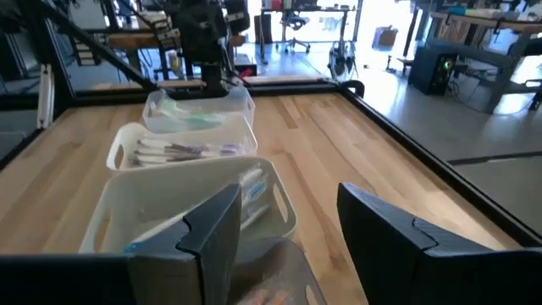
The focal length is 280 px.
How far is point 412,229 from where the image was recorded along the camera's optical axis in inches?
2.76

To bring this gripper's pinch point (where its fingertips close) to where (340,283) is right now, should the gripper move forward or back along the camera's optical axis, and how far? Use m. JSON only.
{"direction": "forward", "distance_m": 0.189}

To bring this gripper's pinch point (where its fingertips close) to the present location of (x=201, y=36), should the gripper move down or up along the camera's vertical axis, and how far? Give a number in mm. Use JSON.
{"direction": "up", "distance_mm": 239}

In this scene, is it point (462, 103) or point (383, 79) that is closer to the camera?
point (462, 103)

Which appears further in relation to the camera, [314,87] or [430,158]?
[314,87]

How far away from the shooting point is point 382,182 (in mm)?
452

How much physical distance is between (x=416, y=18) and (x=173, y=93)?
4.035 m

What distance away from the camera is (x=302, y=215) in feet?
1.261

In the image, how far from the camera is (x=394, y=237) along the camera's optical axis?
7.0cm

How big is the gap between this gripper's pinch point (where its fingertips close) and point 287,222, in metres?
0.184

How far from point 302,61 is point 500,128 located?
2438 mm

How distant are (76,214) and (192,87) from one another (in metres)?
0.470

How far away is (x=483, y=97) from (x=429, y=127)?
932mm

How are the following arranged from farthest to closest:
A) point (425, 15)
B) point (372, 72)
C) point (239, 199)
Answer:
point (372, 72)
point (425, 15)
point (239, 199)

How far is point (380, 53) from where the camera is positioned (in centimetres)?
432.8

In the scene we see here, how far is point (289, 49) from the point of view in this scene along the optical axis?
4.485 meters

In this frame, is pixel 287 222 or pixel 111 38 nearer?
pixel 287 222

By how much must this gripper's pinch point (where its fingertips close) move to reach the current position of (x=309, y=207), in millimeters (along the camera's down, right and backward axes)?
(63, 47, -290)

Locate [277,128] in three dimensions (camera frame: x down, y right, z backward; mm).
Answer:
(-48, 17, -611)

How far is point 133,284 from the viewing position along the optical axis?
35mm

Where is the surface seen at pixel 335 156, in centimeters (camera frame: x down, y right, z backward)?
(1.1, 12.3, -51.5)

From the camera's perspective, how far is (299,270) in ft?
0.766

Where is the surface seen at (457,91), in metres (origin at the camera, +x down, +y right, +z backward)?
(-0.672, 2.140, -3.116)

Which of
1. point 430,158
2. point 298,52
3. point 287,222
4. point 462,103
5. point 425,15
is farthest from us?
point 298,52

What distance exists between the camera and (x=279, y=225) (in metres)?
0.315

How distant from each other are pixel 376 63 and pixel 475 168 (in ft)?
8.066

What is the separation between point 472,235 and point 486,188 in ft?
6.057
